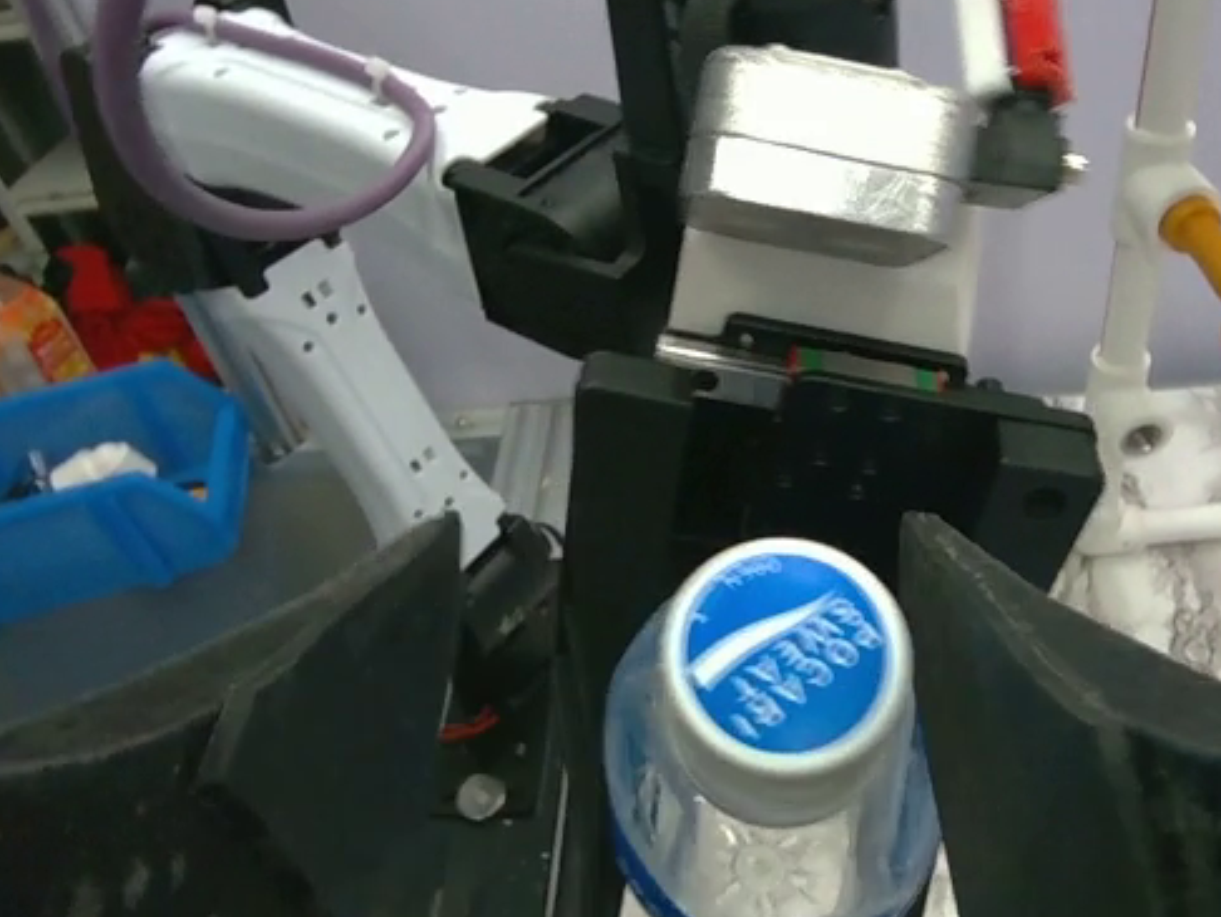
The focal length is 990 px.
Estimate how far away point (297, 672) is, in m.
0.089
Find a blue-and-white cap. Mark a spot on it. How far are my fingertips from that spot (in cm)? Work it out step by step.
Where the fingertips would meet: pixel (685, 538), depth ≈ 14.9 cm
Blue-and-white cap: pixel (785, 646), depth ≈ 12.0 cm
Forward = object depth - fingertip depth = 12.0 - 14.9 = -2.9 cm
Right of the fingertips ≈ 1.3 cm
Down from the fingertips ≈ 0.9 cm
Total distance = √(forward² + right² + down²) = √((-2.9)² + 1.3² + 0.9²) = 3.3 cm
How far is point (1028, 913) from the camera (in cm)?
8.3
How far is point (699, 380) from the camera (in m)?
0.195
